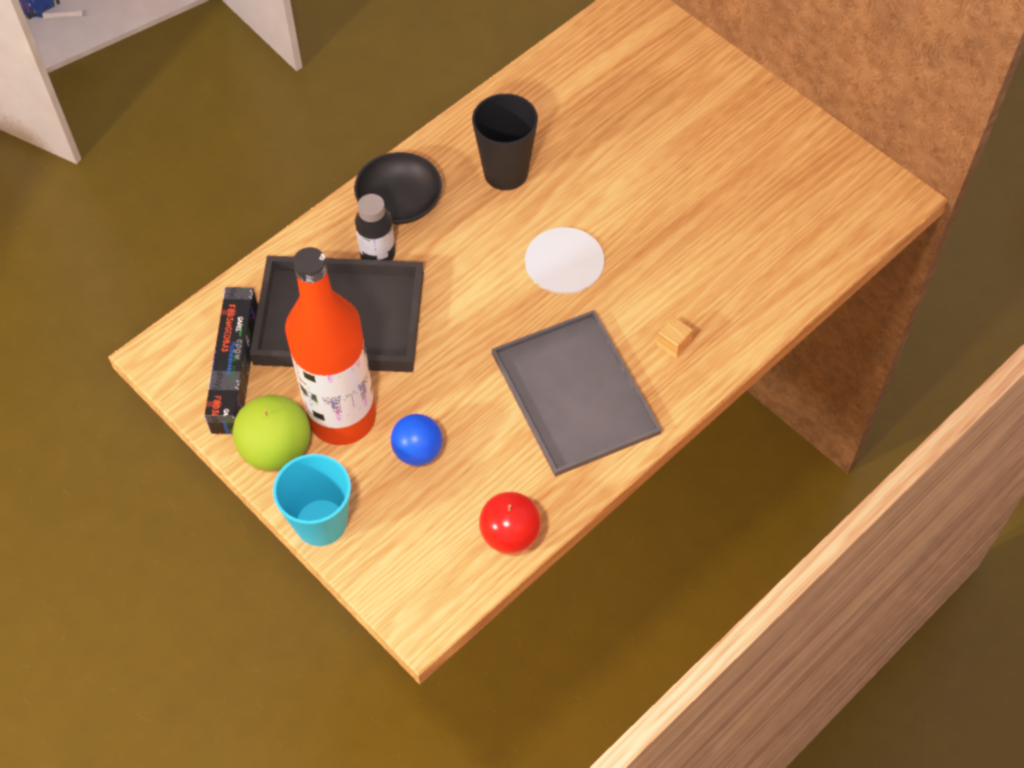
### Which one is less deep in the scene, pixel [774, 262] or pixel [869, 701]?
Pixel [774, 262].

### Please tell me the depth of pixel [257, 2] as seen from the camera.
~2.85 meters.

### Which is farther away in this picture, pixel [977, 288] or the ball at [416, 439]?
Pixel [977, 288].

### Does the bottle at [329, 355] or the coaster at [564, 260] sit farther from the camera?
The coaster.

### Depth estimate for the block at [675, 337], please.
~1.72 meters.

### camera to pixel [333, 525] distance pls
~1.57 meters.

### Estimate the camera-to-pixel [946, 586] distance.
~2.21 meters.

